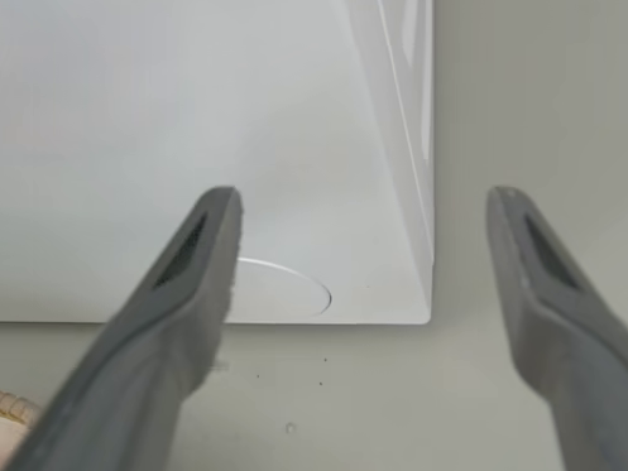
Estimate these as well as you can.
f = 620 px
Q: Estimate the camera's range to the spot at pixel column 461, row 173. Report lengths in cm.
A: About 50.9 centimetres
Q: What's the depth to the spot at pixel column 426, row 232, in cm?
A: About 38.4 centimetres
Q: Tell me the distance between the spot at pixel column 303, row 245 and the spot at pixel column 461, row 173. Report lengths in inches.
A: About 8.8 inches
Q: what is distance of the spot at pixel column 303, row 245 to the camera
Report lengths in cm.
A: About 33.3 centimetres
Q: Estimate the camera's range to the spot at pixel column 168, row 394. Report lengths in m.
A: About 0.081 metres
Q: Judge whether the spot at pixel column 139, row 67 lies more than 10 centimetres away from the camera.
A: Yes
